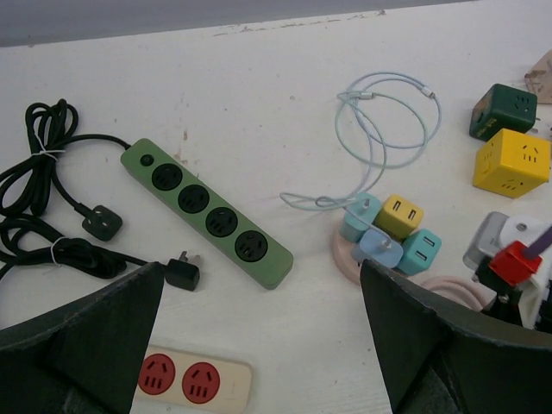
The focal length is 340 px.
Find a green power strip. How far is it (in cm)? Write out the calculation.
Pixel: (207, 211)
Opposite edges: (193, 228), (219, 197)
Size in the image = sqrt((219 - 193)**2 + (228 - 197)**2) = 40 px
Actual size ~ 4.7 cm
Depth = focal length * actual size / size in the image = 340 * 4.7 / 40 = 40.0 cm
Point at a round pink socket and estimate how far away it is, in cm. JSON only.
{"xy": [343, 255], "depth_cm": 38.8}
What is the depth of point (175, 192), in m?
0.40
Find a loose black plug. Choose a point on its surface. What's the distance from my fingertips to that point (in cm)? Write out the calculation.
Where the fingertips would meet: pixel (262, 265), depth ~ 14.8 cm
Loose black plug: pixel (183, 272), depth ~ 35.9 cm
Forward = object depth - fingertip depth = 35.9 - 14.8 = 21.1 cm
Right of the fingertips ~ -9.7 cm
Down from the fingertips ~ 4.2 cm
Total distance = sqrt(forward**2 + right**2 + down**2) = sqrt(21.1**2 + (-9.7)**2 + 4.2**2) = 23.6 cm
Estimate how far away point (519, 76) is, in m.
0.52
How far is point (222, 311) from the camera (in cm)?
37.6
